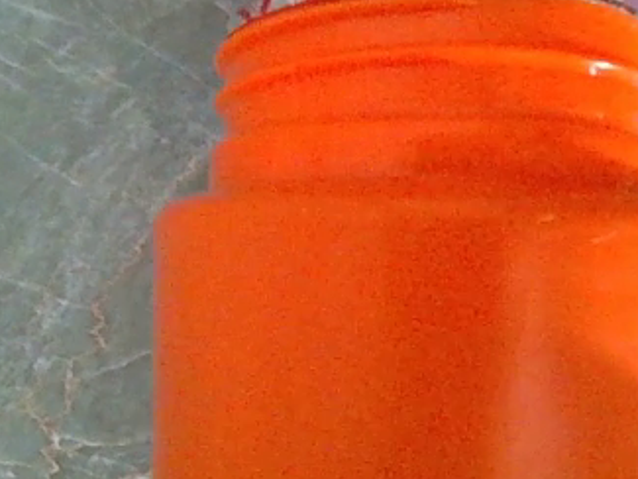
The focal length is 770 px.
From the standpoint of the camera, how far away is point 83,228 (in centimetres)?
13.1

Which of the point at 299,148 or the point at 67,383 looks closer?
the point at 299,148

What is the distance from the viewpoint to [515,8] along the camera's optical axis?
0.190 feet

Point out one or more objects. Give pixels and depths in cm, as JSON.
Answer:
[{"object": "uncapped orange bottle", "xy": [436, 352], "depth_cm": 5.3}]

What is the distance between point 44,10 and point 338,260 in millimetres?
84

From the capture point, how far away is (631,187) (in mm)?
61

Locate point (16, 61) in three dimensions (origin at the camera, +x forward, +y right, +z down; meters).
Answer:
(0.122, -0.044, -0.027)

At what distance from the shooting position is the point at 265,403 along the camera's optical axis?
57 millimetres

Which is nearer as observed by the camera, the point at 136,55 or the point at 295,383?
the point at 295,383

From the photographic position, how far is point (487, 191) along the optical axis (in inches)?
2.16

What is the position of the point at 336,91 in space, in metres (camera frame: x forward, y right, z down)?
(0.061, 0.002, -0.012)

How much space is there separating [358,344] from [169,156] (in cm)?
8.0

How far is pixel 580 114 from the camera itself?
60mm

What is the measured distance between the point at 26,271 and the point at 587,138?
102 mm

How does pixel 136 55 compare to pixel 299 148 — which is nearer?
pixel 299 148

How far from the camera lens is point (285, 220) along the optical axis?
0.185 ft

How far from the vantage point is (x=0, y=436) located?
0.146 meters
